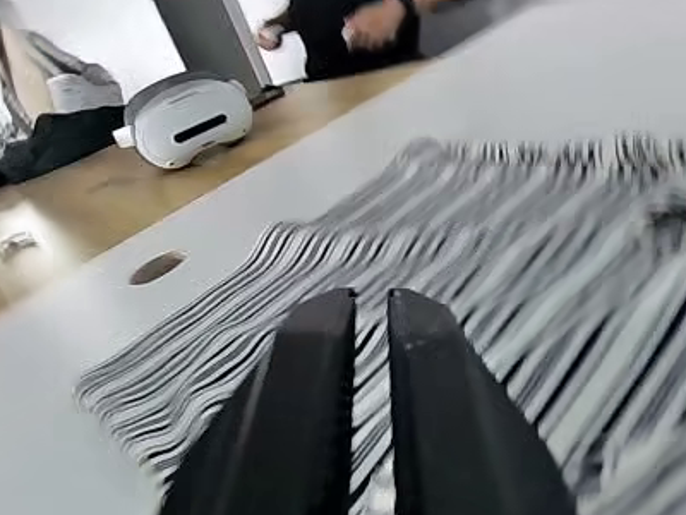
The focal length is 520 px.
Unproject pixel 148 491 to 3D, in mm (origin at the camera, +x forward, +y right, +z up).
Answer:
(216, -79, -96)

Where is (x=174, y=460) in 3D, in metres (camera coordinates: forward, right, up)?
(0.225, -0.072, -0.087)

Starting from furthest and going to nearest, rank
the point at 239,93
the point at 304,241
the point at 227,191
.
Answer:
the point at 239,93, the point at 227,191, the point at 304,241

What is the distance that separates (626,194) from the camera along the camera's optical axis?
271mm

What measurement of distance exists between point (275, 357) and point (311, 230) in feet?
1.040

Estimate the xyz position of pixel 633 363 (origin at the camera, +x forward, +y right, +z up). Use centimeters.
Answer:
(17.3, 10.2, -3.7)

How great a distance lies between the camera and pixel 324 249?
1.160 feet

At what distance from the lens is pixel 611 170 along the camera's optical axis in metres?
0.301

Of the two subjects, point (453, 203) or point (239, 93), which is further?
point (239, 93)

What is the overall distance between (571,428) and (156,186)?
0.635 m

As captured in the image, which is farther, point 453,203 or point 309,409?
point 453,203

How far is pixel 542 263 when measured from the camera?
245 mm

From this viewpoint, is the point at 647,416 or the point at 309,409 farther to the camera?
the point at 647,416

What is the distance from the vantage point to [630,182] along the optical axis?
0.920 feet

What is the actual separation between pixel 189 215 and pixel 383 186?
214 mm

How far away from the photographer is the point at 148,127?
70.7cm

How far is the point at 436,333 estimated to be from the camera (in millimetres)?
76

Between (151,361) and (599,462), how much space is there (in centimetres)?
24.3

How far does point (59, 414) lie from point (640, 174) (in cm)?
34.8

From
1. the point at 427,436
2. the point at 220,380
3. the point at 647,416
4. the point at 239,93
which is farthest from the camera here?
the point at 239,93

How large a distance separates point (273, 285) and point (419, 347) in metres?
0.267

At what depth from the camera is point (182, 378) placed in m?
0.279

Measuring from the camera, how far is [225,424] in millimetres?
64
